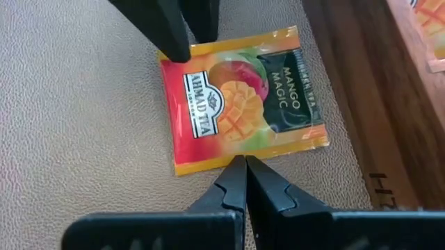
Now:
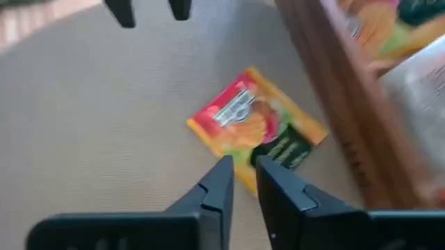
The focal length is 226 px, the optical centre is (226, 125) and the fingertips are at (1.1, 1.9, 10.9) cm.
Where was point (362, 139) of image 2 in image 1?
[405, 170]
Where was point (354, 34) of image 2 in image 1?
[411, 1]
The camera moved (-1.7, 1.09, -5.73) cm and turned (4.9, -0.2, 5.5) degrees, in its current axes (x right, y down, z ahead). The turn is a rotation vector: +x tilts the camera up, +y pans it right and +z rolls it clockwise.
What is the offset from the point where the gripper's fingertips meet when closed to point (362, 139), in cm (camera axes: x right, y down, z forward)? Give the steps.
In image 1: (405, 170)
Lens distortion: small
Without the rotation = (405, 170) rotated by (-4.9, 0.2, -5.5) degrees = (414, 173)
Disparity in x = 414 - 362 = 52 px
Pixels from centre = 414 - 226 = 188 px
Depth = (focal length * move right - pixels from centre * move ahead) / disparity = (226 * (-1.7) - 188 * (-5.73)) / 52 = (-384.2 - (-1077.24)) / 52 = 693.04 / 52 = 13.3 cm
Right of the camera = (x - centre x) * depth / focal length = (362 - 226) * 13.3 / 226 = 8.0 cm
Down from the camera = (y - centre y) * depth / focal length = (139 - 125) * 13.3 / 226 = 0.8 cm
From the fingertips = (right, down, depth) - fingertips = (8.0, 0.8, 13.3) - (1.1, 1.9, 10.9) = (6.9, -1.1, 2.4) cm
Is that point where the fingertips would close? no
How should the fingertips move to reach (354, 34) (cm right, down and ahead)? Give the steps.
In image 1: (411, 1)
Lens distortion: small
Without the rotation = (411, 1) rotated by (-4.9, 0.2, -5.5) degrees = (393, 9)
Disparity in x = 393 - 354 = 39 px
Pixels from centre = 393 - 226 = 167 px
Depth = (focal length * move right - pixels from centre * move ahead) / disparity = (226 * (-1.7) - 167 * (-5.73)) / 39 = (-384.2 - (-956.91)) / 39 = 572.71 / 39 = 14.7 cm
Right of the camera = (x - centre x) * depth / focal length = (354 - 226) * 14.7 / 226 = 8.3 cm
Down from the camera = (y - centre y) * depth / focal length = (34 - 125) * 14.7 / 226 = -5.9 cm
From the fingertips = (right, down, depth) - fingertips = (8.3, -5.9, 14.7) - (1.1, 1.9, 10.9) = (7.2, -7.8, 3.8) cm
Is that point where the fingertips would close? no
